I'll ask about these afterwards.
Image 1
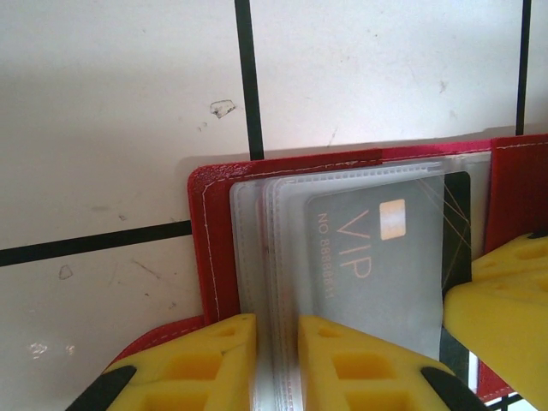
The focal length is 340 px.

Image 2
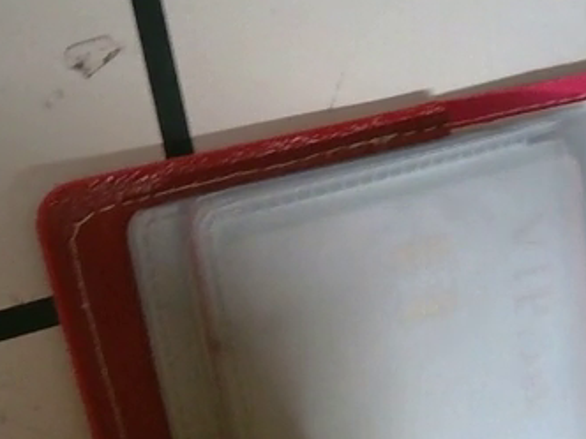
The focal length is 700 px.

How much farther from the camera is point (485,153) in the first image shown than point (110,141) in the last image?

2.5 centimetres

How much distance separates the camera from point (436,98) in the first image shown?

about 10.8 centimetres

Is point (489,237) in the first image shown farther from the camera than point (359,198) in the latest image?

yes

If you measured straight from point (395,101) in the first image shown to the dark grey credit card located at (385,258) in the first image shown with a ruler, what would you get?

about 4.8 centimetres

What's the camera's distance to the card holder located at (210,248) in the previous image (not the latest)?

about 8.8 centimetres

